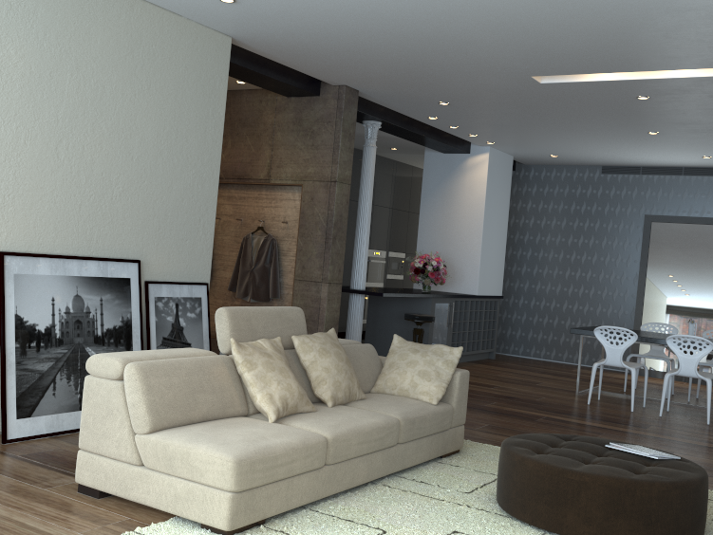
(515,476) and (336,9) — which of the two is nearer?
(515,476)

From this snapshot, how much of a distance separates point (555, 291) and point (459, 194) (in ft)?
7.84

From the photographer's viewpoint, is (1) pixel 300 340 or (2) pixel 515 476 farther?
(1) pixel 300 340

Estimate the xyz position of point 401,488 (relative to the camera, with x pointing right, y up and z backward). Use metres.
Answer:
(0.25, -1.24, -4.77)

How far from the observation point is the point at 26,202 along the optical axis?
205 inches

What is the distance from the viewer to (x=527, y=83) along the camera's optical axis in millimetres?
7596

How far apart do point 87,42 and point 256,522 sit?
11.2 feet

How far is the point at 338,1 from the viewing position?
18.4ft

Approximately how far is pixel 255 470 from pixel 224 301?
5.44 metres

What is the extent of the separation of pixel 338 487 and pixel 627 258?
9.06m

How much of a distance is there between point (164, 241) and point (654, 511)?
3.86m

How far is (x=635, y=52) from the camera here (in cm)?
632

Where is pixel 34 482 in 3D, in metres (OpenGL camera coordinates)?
(-1.64, -1.10, -4.27)

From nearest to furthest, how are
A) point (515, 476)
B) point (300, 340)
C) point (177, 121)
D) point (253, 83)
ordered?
point (515, 476), point (300, 340), point (177, 121), point (253, 83)

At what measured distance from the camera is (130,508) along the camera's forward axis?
400 cm

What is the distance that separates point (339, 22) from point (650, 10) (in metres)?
2.13

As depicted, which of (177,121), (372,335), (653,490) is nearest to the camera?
(653,490)

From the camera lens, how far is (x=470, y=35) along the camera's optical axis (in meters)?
6.19

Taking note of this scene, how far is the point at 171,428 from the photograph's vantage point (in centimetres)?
406

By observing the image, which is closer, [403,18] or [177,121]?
[403,18]

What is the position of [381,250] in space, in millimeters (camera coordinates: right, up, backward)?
(403, 276, -13897)

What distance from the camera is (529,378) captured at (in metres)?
10.5

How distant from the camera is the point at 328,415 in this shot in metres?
4.73
